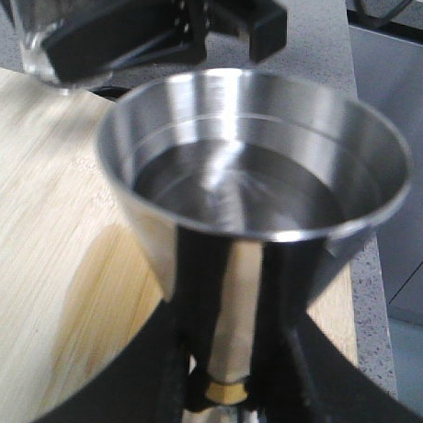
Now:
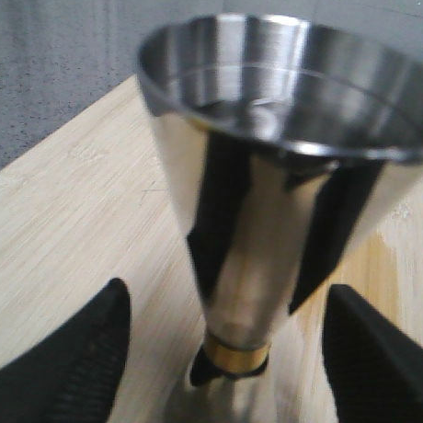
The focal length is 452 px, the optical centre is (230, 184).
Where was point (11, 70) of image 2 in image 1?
out of view
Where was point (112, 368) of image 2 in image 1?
on the gripper
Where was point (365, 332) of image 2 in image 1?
on the gripper
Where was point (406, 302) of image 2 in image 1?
hidden
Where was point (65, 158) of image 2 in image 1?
out of view
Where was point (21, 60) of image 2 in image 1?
out of view
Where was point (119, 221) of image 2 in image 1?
out of view
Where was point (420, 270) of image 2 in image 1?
hidden
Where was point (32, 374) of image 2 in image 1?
on the gripper
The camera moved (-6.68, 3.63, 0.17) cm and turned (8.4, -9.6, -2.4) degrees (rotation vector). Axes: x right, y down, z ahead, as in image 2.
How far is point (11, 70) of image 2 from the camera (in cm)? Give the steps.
Match in image 1: out of view, so can't triangulate
Depth by eye ≈ 34.4 cm
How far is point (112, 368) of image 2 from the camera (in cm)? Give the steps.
Match in image 1: it moves with the camera, so can't triangulate
Depth by eye ≈ 9.4 cm
